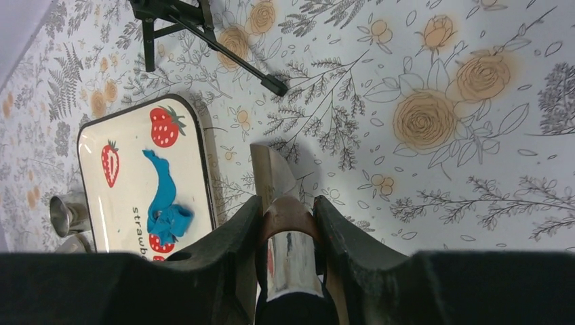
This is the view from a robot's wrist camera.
- How far back from the lens is the point at <291, 234>? Round it.
- 0.10m
- Which of the two, the point at <229, 267> or the point at <505, 139>, is further from the camera?
- the point at <505, 139>
- If I'm looking through this camera, how far away is the point at <122, 63>? Round it.
- 0.37m
- Which is nearer in depth, the point at <250, 47> or the point at <119, 30>?
- the point at <250, 47>
- Please tell me the depth of the point at <292, 39> as seen from the camera. Round it.
- 0.24m
- What's the straight distance from the point at <229, 267> over to the point at <292, 39>? Round it.
- 0.22m
